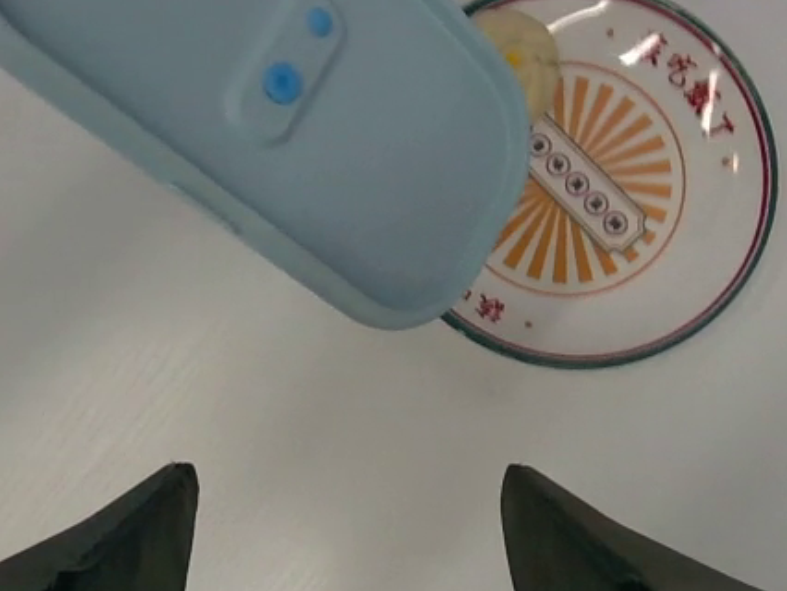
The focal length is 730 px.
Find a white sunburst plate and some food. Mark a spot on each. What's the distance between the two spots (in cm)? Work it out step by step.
White sunburst plate: pixel (636, 231), depth: about 37.1 cm
Food: pixel (525, 41), depth: about 34.0 cm
Difference across the image: about 10.5 cm
Depth difference = 37.1 - 34.0 = 3.1 cm
Total distance = sqrt(difference across the image^2 + depth difference^2) = sqrt(10.5^2 + 3.1^2) = 10.9 cm
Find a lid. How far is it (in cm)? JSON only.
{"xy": [296, 82], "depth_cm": 20.4}
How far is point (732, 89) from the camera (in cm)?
36.0
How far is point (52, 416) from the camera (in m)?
0.375
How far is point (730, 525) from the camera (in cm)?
36.2
